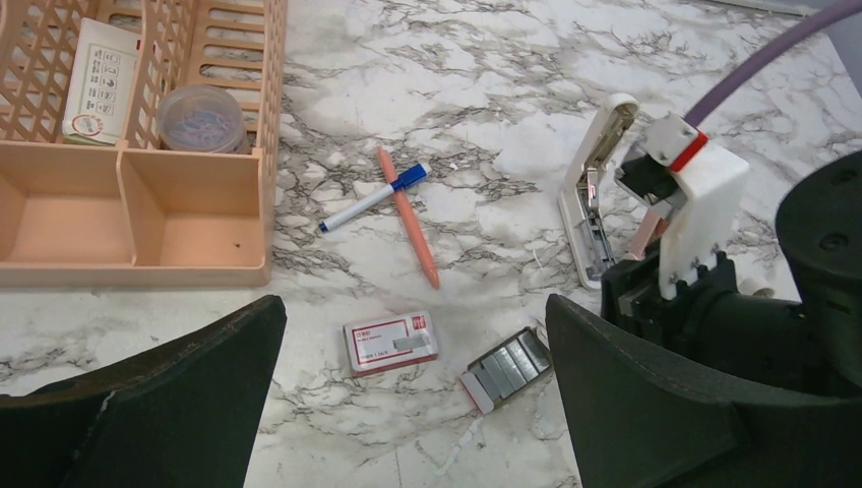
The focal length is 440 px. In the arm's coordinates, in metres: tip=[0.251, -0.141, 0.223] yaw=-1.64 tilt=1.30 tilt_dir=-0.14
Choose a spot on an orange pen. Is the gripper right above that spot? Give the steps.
Orange pen: pixel (405, 208)
Going straight down, the gripper lands at: (357, 382)
Offset right in the image ≈ 0.031 m
Offset up in the image ≈ 0.146 m
Image right, in the arm's axes = (cos(yaw), sin(yaw)) = (cos(-1.64), sin(-1.64)) = (-0.069, -0.998)
Image up, in the arm's axes = (-sin(yaw), cos(yaw)) = (0.998, -0.069)
Move = offset right * image right + offset up * image up = 0.031 * (-0.069, -0.998) + 0.146 * (0.998, -0.069) = (0.144, -0.041) m
New position = tip + move = (0.251, -0.141) + (0.144, -0.041) = (0.395, -0.182) m
Length of the move = sqrt(0.144^2 + (-0.041)^2) = 0.150 m
Lined up (within 0.02 m)? 0.150 >= 0.02, so no
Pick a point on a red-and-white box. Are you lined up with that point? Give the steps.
Red-and-white box: pixel (390, 343)
Going straight down, the gripper lands at: (357, 382)
Offset right in the image ≈ 0.022 m
Offset up in the image ≈ 0.028 m
Image right, in the arm's axes = (cos(yaw), sin(yaw)) = (cos(-1.64), sin(-1.64)) = (-0.069, -0.998)
Image up, in the arm's axes = (-sin(yaw), cos(yaw)) = (0.998, -0.069)
Move = offset right * image right + offset up * image up = 0.022 * (-0.069, -0.998) + 0.028 * (0.998, -0.069) = (0.026, -0.024) m
New position = tip + move = (0.251, -0.141) + (0.026, -0.024) = (0.277, -0.165) m
Length of the move = sqrt(0.026^2 + (-0.024)^2) = 0.035 m
Lined up (within 0.02 m)? 0.035 >= 0.02, so no
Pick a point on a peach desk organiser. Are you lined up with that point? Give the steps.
Peach desk organiser: pixel (130, 214)
Going straight down, the gripper lands at: (357, 382)
Offset right in the image ≈ -0.158 m
Offset up in the image ≈ 0.093 m
Image right, in the arm's axes = (cos(yaw), sin(yaw)) = (cos(-1.64), sin(-1.64)) = (-0.069, -0.998)
Image up, in the arm's axes = (-sin(yaw), cos(yaw)) = (0.998, -0.069)
Move = offset right * image right + offset up * image up = -0.158 * (-0.069, -0.998) + 0.093 * (0.998, -0.069) = (0.104, 0.151) m
New position = tip + move = (0.251, -0.141) + (0.104, 0.151) = (0.355, 0.010) m
Length of the move = sqrt(0.104^2 + 0.151^2) = 0.183 m
Lined up (within 0.02 m)? 0.183 >= 0.02, so no
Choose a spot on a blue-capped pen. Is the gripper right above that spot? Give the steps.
Blue-capped pen: pixel (414, 175)
Going straight down, the gripper lands at: (357, 382)
Offset right in the image ≈ 0.036 m
Offset up in the image ≈ 0.173 m
Image right, in the arm's axes = (cos(yaw), sin(yaw)) = (cos(-1.64), sin(-1.64)) = (-0.069, -0.998)
Image up, in the arm's axes = (-sin(yaw), cos(yaw)) = (0.998, -0.069)
Move = offset right * image right + offset up * image up = 0.036 * (-0.069, -0.998) + 0.173 * (0.998, -0.069) = (0.170, -0.048) m
New position = tip + move = (0.251, -0.141) + (0.170, -0.048) = (0.421, -0.189) m
Length of the move = sqrt(0.170^2 + (-0.048)^2) = 0.177 m
Lined up (within 0.02 m)? 0.177 >= 0.02, so no
